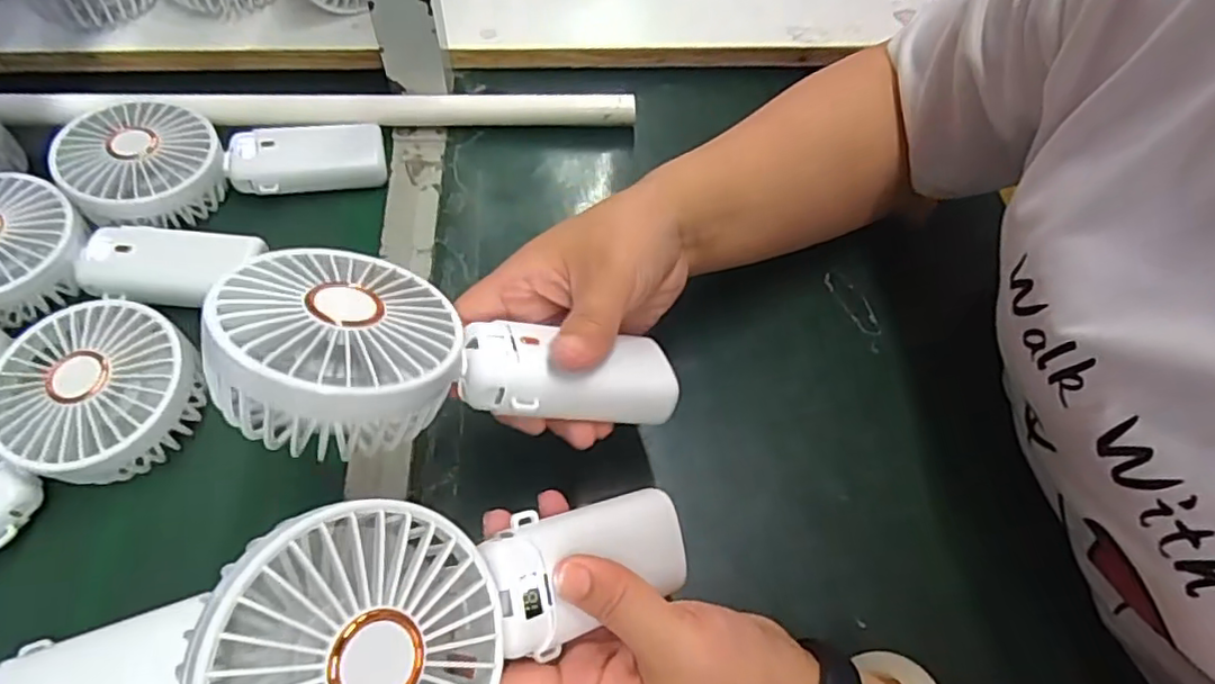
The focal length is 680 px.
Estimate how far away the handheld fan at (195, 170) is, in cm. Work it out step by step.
Endpoints: (47, 164), (387, 164)
Physical span ≈ 21.8 cm
Span in the image = 387 - 47 = 340 px
Distance = focal length × physical span / span in the image = 680 × 21.8 / 340 = 43.6 cm
